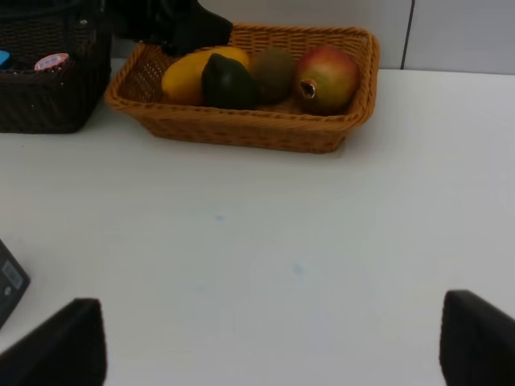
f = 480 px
### Are you pointing at the tan basket at (257, 133) closely enough that the miss is under 0.029 m?
No

### Give the along-axis distance from the fingertip plane to the tan basket at (257, 133).
Depth-wise, along the approach, the tan basket at (257, 133) lies in front of the fingers by 0.427 m.

